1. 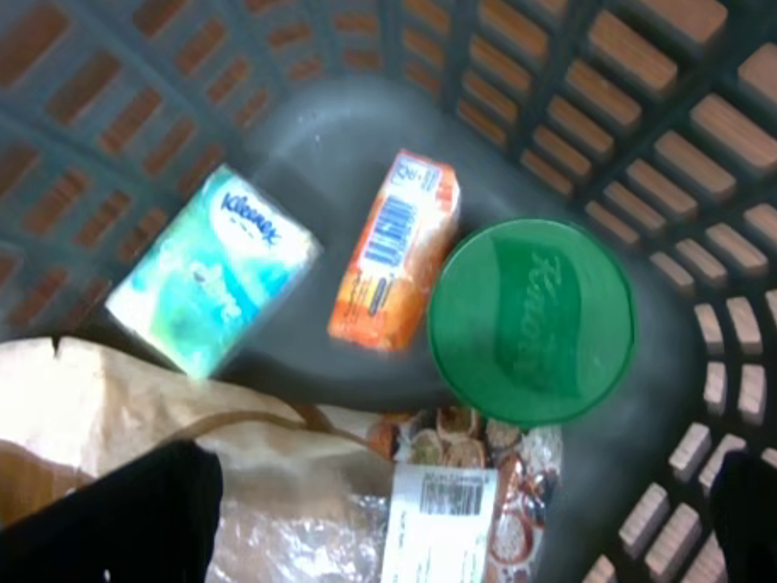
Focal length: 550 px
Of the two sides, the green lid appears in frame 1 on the right.
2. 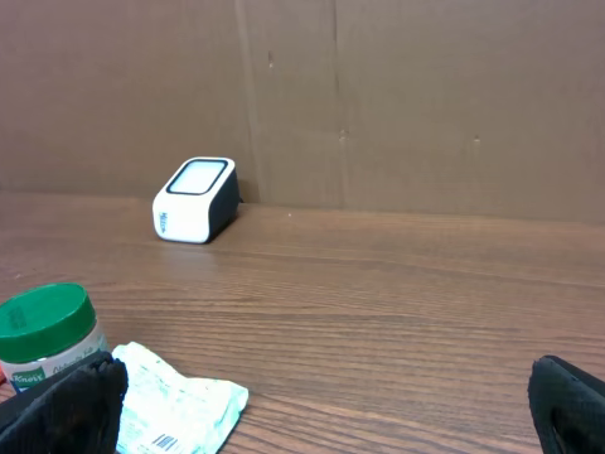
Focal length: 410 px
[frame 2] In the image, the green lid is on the left.
